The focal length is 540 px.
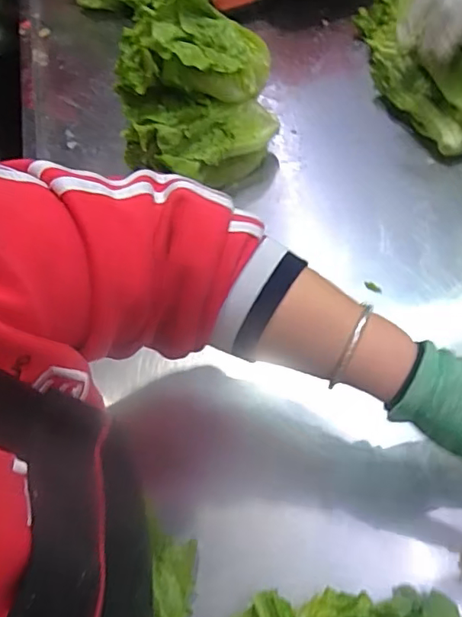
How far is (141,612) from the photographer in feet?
0.996

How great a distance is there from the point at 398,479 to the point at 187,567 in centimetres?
24.5

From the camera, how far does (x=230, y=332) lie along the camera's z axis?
364mm

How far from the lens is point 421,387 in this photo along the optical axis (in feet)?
1.083

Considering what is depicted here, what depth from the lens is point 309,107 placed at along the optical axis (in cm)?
69.6

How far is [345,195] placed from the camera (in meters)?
0.626

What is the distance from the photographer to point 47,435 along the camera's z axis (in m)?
0.261

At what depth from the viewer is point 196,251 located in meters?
0.327

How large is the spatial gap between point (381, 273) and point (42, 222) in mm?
389

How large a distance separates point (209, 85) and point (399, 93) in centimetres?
25.8

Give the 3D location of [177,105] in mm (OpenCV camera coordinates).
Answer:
(-58, -221, 569)

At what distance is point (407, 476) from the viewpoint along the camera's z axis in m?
0.567

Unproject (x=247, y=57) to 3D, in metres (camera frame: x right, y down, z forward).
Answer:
(0.018, -0.267, 0.552)

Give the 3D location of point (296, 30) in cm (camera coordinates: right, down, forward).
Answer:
(9.9, -42.1, 78.0)

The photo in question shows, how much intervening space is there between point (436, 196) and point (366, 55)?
268 mm

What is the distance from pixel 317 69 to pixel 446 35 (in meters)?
0.228

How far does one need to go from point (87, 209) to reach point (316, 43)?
0.616 meters

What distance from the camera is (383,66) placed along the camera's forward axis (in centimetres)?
66.4
